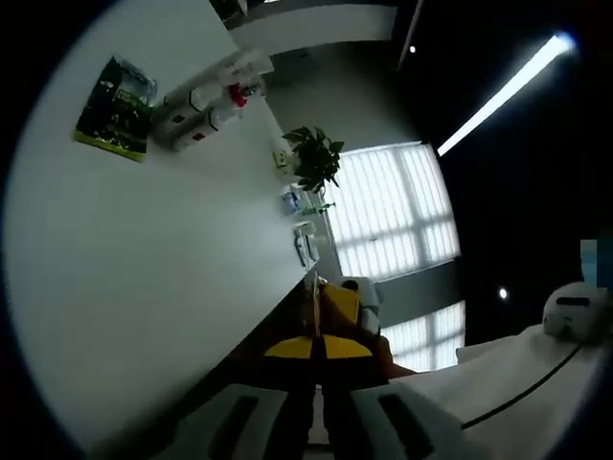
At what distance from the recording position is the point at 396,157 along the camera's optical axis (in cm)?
239.1

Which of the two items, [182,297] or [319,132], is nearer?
[182,297]

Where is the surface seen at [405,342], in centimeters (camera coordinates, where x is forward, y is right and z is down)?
(247.1, 130.5, 144.6)

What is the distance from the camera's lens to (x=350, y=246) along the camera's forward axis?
247.9 cm

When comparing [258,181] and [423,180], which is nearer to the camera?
[258,181]

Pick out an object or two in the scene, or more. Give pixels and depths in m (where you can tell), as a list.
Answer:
- green packet (118, 105)
- long ceiling light (502, 91)
- potted plant (314, 158): 0.994 m
- window (393, 205)
- white table (145, 249): 0.168 m
- skincare bottles (205, 105): 0.187 m

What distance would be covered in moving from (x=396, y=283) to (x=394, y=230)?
26.85 inches

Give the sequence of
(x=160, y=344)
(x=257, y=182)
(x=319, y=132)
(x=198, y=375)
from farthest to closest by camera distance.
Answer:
(x=319, y=132) → (x=257, y=182) → (x=198, y=375) → (x=160, y=344)

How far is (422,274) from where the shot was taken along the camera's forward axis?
2.423m

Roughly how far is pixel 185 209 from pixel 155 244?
8.8 centimetres

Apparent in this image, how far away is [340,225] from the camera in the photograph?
248.0 cm

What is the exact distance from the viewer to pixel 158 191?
0.661 feet

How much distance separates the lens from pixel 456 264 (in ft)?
7.787

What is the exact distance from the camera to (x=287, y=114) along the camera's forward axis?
7.822 ft

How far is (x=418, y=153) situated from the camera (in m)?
2.360

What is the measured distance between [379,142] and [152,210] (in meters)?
2.737

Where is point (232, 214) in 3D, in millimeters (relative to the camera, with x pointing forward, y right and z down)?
(415, -182, -62)

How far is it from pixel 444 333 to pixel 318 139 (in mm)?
3118
